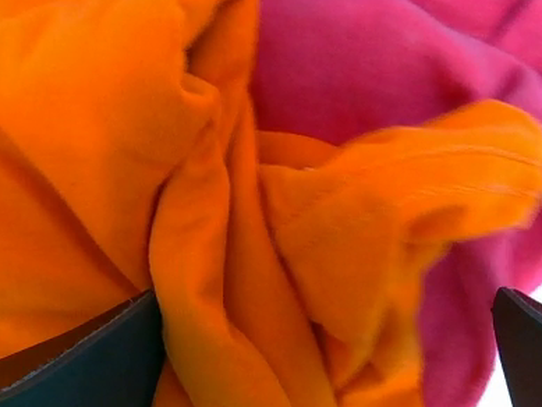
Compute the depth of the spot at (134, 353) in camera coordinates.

Around 12.5 cm.

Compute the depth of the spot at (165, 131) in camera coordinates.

Around 12.7 cm.

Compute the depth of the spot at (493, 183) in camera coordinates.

Around 13.4 cm.

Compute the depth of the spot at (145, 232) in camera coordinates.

Around 13.4 cm.

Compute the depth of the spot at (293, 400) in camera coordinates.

Around 12.9 cm.

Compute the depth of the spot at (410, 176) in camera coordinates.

Around 13.2 cm.

